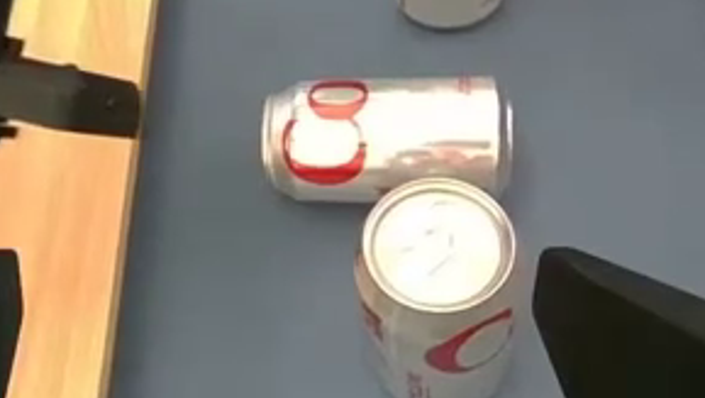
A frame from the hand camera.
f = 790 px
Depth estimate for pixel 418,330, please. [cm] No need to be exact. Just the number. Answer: 30
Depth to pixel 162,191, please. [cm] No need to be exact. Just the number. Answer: 47
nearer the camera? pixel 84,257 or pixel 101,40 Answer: pixel 84,257
